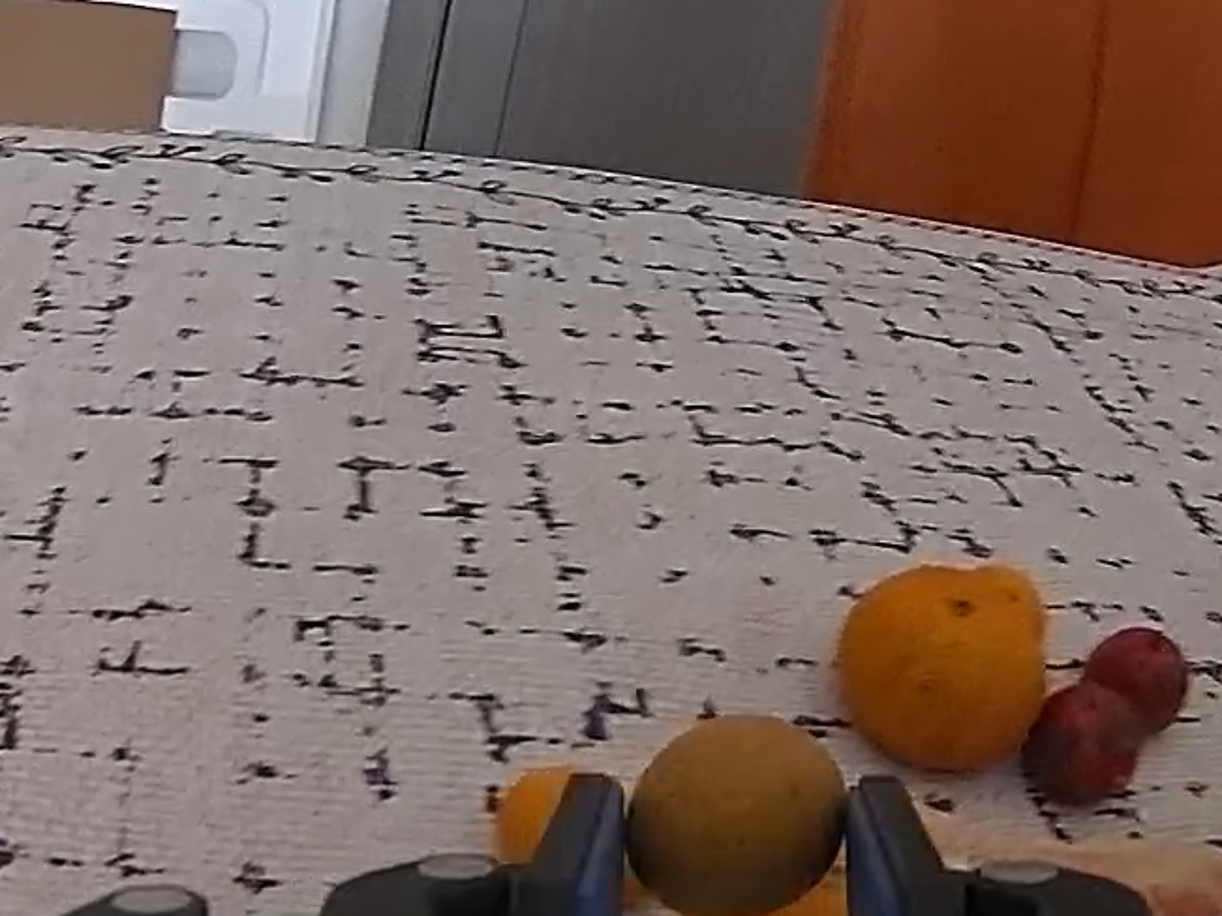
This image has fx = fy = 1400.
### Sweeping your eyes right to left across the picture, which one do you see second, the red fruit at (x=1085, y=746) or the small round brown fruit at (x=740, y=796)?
the small round brown fruit

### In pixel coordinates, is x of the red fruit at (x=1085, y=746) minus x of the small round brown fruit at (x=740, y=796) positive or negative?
positive

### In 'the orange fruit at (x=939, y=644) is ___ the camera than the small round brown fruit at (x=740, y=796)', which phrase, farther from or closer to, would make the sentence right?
farther from

